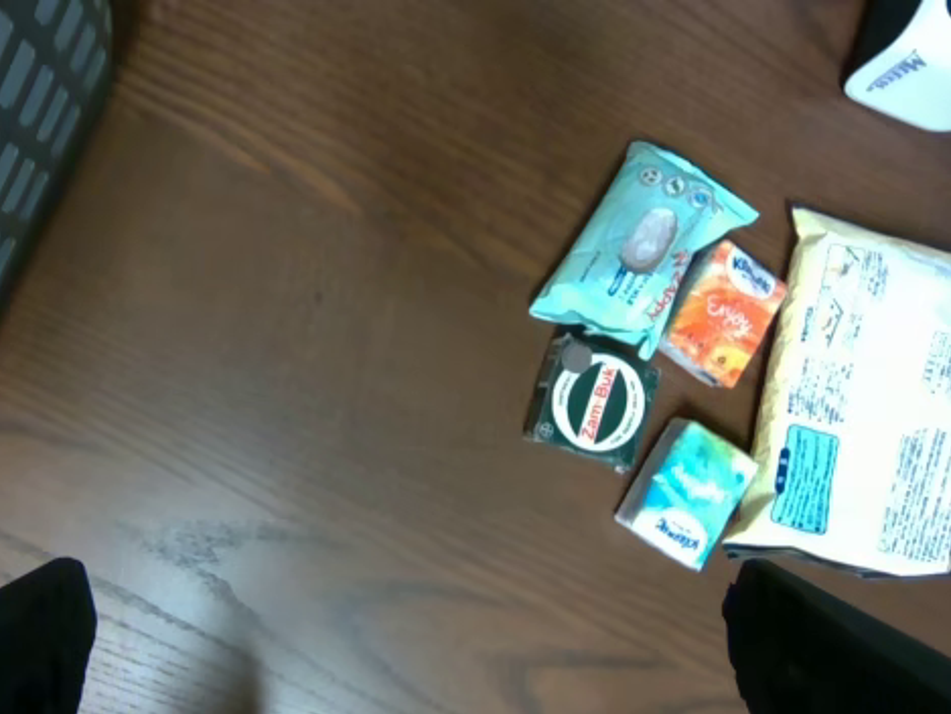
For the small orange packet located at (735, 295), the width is 5 centimeters.
